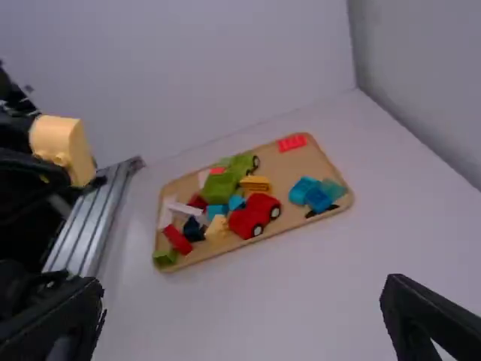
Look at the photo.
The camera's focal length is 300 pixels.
Query: please estimate depth for the green vehicle at pixel (225,180)
[centimetres] A rough figure will do.
Result: 61 cm
Query: What's the end-to-end length of the red car at pixel (255,215) (centimetres)? A rough figure will do.
Result: 9 cm
Query: camera to the red car at pixel (255,215) distance pls
[centimetres] A rough figure will do.
Result: 52 cm
